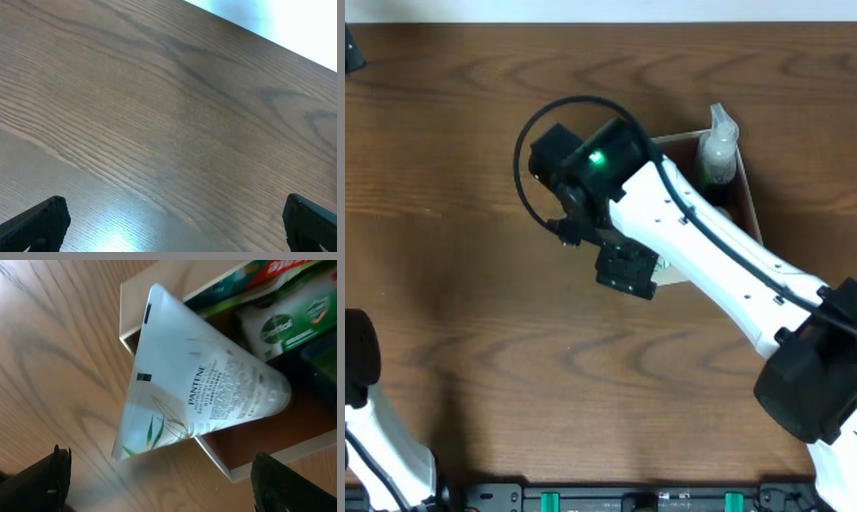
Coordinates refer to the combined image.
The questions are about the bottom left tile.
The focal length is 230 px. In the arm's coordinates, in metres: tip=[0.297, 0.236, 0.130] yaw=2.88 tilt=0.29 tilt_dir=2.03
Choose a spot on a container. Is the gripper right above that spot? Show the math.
Container: at (289, 456)
Going straight down, the gripper lands at: (152, 437)
Error right in the image ≈ 0.133 m
Error up in the image ≈ -0.096 m
Image right, in the arm's axes = (cos(yaw), sin(yaw)) = (cos(2.88), sin(2.88)) = (-0.966, 0.259)
Image up, in the arm's axes = (-sin(yaw), cos(yaw)) = (-0.259, -0.966)
Move = error right * image right + error up * image up = 0.133 * (-0.966, 0.259) + (-0.096) * (-0.259, -0.966) = (-0.104, 0.127) m
Goal = tip + move = (0.297, 0.236) + (-0.104, 0.127) = (0.193, 0.363) m
Length of the move = sqrt((-0.104)^2 + 0.127^2) = 0.164 m
Lined up (within 0.02 m)? 0.164 >= 0.02, so no
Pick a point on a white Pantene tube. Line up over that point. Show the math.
White Pantene tube: at (197, 393)
Going straight down, the gripper lands at: (152, 437)
Error right in the image ≈ 0.026 m
Error up in the image ≈ 0.010 m
Image right, in the arm's axes = (cos(yaw), sin(yaw)) = (cos(2.88), sin(2.88)) = (-0.966, 0.259)
Image up, in the arm's axes = (-sin(yaw), cos(yaw)) = (-0.259, -0.966)
Move = error right * image right + error up * image up = 0.026 * (-0.966, 0.259) + 0.010 * (-0.259, -0.966) = (-0.028, -0.003) m
Goal = tip + move = (0.297, 0.236) + (-0.028, -0.003) = (0.269, 0.233) m
Length of the move = sqrt((-0.028)^2 + (-0.003)^2) = 0.028 m
Lined up before the move (within 0.02 m)? 0.028 >= 0.02, so no
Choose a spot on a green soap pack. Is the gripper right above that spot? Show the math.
Green soap pack: at (289, 319)
Going straight down, the gripper lands at: (152, 437)
Error right in the image ≈ 0.127 m
Error up in the image ≈ 0.016 m
Image right, in the arm's axes = (cos(yaw), sin(yaw)) = (cos(2.88), sin(2.88)) = (-0.966, 0.259)
Image up, in the arm's axes = (-sin(yaw), cos(yaw)) = (-0.259, -0.966)
Move = error right * image right + error up * image up = 0.127 * (-0.966, 0.259) + 0.016 * (-0.259, -0.966) = (-0.127, 0.017) m
Goal = tip + move = (0.297, 0.236) + (-0.127, 0.017) = (0.170, 0.253) m
Length of the move = sqrt((-0.127)^2 + 0.017^2) = 0.128 m
Lined up (within 0.02 m)? 0.128 >= 0.02, so no
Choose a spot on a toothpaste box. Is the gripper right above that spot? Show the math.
Toothpaste box: at (246, 277)
Going straight down, the gripper lands at: (152, 437)
Error right in the image ≈ 0.091 m
Error up in the image ≈ 0.047 m
Image right, in the arm's axes = (cos(yaw), sin(yaw)) = (cos(2.88), sin(2.88)) = (-0.966, 0.259)
Image up, in the arm's axes = (-sin(yaw), cos(yaw)) = (-0.259, -0.966)
Move = error right * image right + error up * image up = 0.091 * (-0.966, 0.259) + 0.047 * (-0.259, -0.966) = (-0.100, -0.022) m
Goal = tip + move = (0.297, 0.236) + (-0.100, -0.022) = (0.197, 0.214) m
Length of the move = sqrt((-0.100)^2 + (-0.022)^2) = 0.102 m
Lined up (within 0.02 m)? 0.102 >= 0.02, so no
